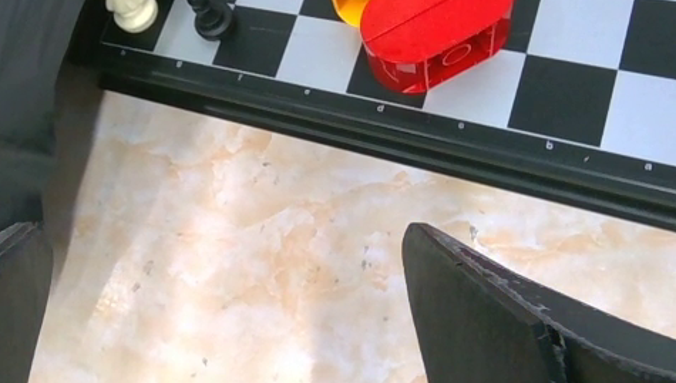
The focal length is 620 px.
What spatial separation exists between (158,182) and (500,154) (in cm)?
17.9

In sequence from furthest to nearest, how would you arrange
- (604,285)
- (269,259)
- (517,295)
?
(269,259) > (604,285) > (517,295)

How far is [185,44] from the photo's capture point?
12.23 inches

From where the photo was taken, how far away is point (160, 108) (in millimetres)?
347

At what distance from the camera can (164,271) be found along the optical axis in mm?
321

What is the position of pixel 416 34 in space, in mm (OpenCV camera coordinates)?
(31, -64, 256)

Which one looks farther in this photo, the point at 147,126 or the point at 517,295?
the point at 147,126

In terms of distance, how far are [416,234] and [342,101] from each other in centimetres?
15.3

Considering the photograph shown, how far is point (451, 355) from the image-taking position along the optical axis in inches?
4.82

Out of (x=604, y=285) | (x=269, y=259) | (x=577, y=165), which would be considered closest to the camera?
(x=577, y=165)

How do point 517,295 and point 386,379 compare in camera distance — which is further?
point 386,379

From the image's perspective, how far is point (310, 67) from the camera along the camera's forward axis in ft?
0.969

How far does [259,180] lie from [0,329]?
220mm

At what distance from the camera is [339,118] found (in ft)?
0.953

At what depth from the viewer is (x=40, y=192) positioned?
0.941ft

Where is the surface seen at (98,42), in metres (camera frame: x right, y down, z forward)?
(-0.132, -0.083, 0.321)

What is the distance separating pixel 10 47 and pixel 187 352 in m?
0.184

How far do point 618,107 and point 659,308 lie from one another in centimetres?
8.6

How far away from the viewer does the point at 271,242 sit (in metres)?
0.316

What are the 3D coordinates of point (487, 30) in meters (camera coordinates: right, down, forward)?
(0.060, -0.066, 0.261)

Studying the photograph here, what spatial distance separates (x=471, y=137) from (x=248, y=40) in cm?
11.8

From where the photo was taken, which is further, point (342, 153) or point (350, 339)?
point (342, 153)

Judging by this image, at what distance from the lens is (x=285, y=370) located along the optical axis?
0.984ft
